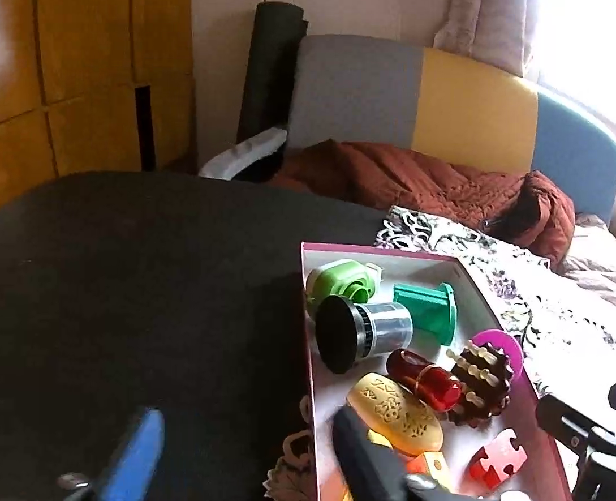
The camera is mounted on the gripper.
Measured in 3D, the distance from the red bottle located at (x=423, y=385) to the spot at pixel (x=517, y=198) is 721 mm.
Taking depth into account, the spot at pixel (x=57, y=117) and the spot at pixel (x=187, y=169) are 711 mm apart.
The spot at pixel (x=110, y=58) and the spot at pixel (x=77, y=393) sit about 1031 mm from each other.
